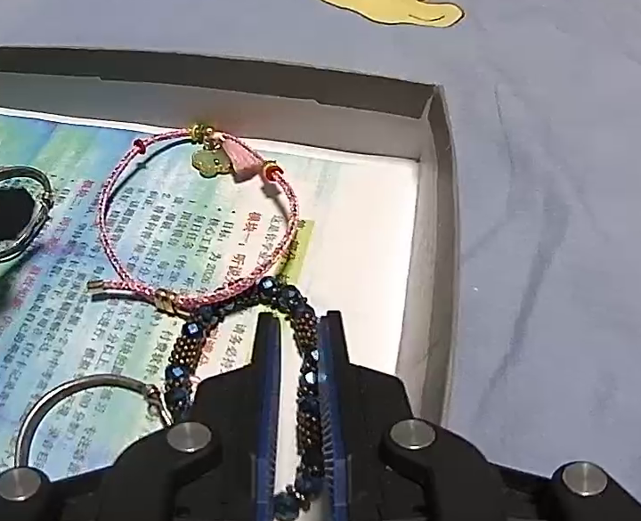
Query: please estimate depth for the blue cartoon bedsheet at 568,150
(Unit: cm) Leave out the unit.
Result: 21.1
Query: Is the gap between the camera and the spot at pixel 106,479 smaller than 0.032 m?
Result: no
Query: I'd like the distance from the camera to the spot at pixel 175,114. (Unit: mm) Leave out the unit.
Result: 204
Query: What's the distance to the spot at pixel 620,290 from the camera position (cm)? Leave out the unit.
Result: 16.9
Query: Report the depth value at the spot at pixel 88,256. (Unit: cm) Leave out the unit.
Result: 17.1
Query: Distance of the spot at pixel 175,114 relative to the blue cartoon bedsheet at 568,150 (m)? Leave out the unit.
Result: 0.162
